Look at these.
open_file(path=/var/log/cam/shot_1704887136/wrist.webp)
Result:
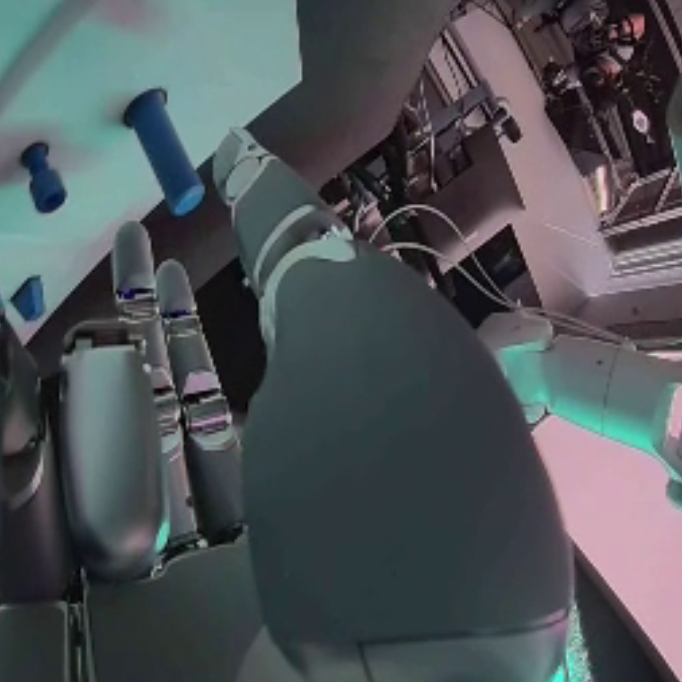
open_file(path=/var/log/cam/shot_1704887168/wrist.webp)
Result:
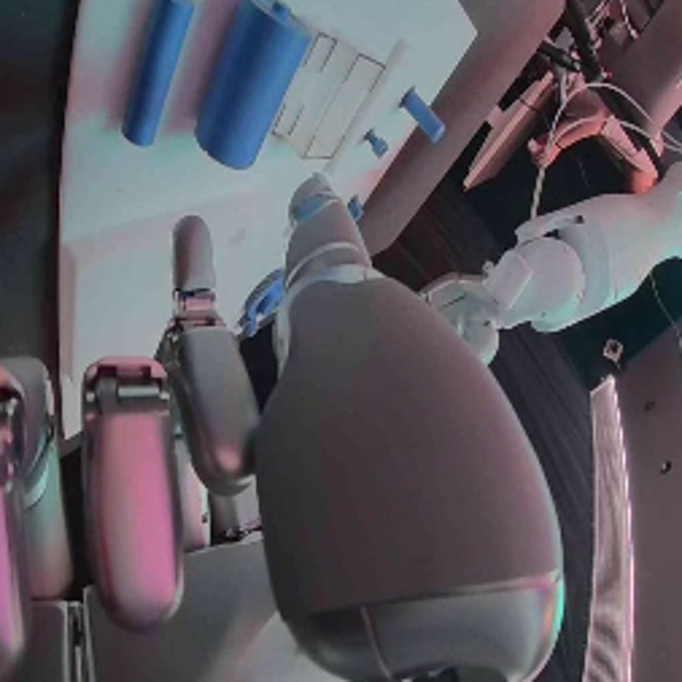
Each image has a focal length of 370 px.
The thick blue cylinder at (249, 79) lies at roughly 12.8 centimetres from the camera.
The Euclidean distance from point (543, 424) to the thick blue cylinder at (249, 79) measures 215.3 centimetres.
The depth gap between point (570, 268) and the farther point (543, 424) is 148.2 centimetres.
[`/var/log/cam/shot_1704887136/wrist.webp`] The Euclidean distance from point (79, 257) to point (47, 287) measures 2.9 centimetres.
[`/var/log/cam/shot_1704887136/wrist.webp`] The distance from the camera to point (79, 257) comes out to 19.5 centimetres.
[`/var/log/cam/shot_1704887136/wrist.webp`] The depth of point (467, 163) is 141.6 centimetres.
